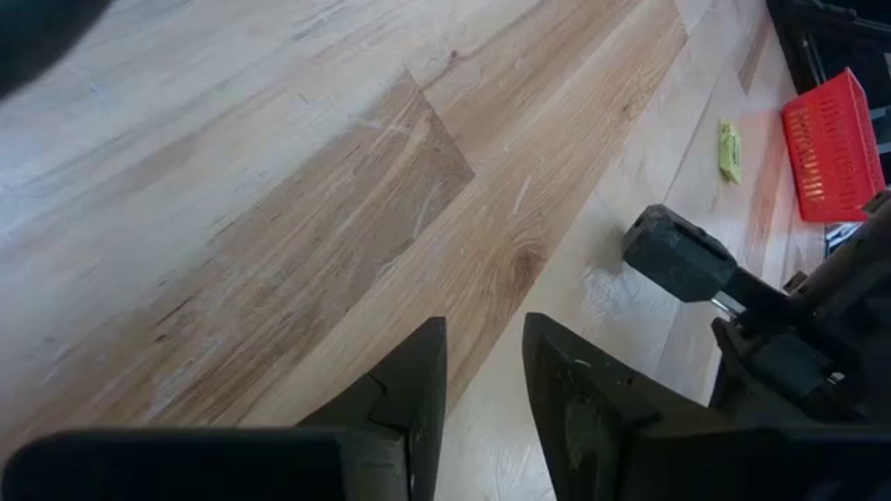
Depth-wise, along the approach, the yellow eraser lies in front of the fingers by 9.2 inches.
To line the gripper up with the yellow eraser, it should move 7.6 inches to the right and 0.8 inches up.
